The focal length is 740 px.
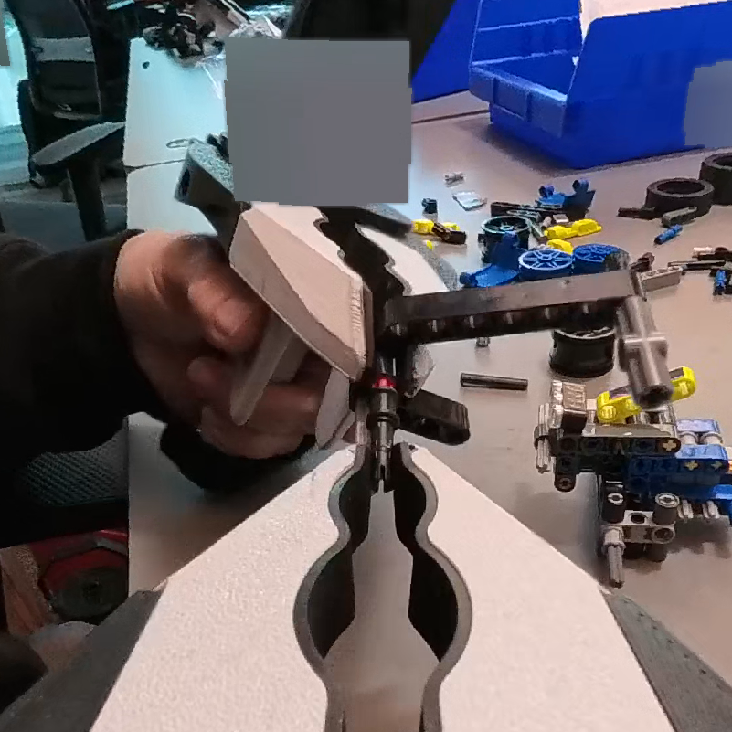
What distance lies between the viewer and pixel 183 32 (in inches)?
57.28

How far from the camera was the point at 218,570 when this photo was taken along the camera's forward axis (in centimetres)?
9.5

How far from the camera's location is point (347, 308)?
0.171 metres

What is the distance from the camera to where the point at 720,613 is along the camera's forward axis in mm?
215

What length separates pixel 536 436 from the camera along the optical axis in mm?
255

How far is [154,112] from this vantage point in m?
1.026

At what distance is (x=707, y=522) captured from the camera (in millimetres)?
252
